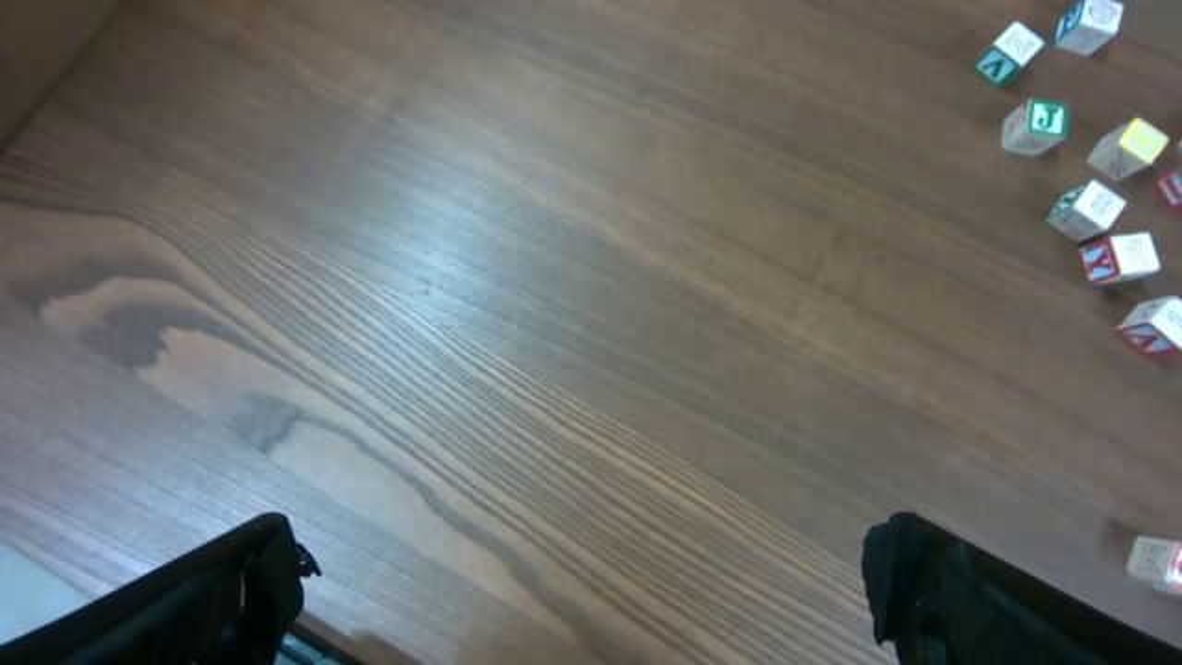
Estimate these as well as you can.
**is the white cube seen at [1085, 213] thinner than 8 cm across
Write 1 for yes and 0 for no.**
1

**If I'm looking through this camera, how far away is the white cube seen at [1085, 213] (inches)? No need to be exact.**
around 18 in

